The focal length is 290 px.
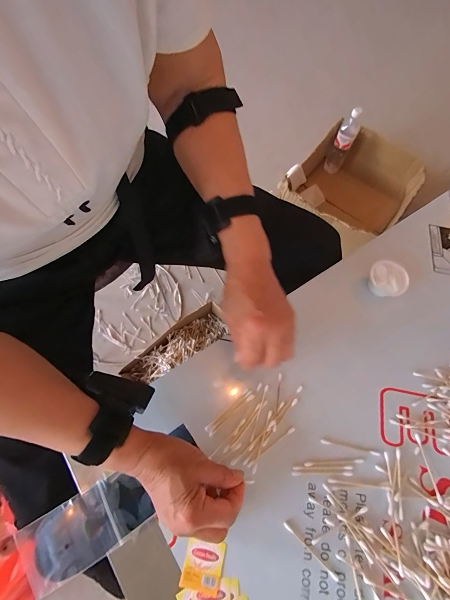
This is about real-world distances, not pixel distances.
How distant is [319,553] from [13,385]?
35.1 cm

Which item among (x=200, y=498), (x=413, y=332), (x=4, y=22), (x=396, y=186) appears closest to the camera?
(x=4, y=22)

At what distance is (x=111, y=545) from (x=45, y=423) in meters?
0.171

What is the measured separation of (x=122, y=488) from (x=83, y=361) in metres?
0.174

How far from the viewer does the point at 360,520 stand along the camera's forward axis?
1.057 feet

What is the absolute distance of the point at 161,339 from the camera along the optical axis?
803mm

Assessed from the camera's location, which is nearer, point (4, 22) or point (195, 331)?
point (4, 22)

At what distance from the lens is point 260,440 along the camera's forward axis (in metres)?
0.351

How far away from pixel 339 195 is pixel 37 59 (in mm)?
1159

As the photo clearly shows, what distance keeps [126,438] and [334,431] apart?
0.245 metres

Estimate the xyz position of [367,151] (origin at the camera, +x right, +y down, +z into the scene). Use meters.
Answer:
(0.504, -0.524, 1.029)

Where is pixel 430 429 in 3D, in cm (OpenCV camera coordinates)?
(25.7, 16.2, 36.4)

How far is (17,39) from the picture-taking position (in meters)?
0.149

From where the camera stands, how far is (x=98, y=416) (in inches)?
10.87

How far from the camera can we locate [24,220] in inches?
7.89

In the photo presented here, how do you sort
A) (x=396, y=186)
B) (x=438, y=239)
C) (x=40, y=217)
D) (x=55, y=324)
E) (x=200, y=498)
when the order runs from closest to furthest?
(x=40, y=217) → (x=200, y=498) → (x=55, y=324) → (x=438, y=239) → (x=396, y=186)

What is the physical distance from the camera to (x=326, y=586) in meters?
0.304

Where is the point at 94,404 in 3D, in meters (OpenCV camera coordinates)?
(-0.126, 0.100, 0.280)

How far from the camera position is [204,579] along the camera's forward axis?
0.300m

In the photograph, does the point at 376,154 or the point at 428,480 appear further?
the point at 376,154

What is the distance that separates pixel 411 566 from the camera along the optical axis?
0.995ft

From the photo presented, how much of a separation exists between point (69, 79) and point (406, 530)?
508mm

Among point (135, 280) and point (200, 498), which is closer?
point (200, 498)
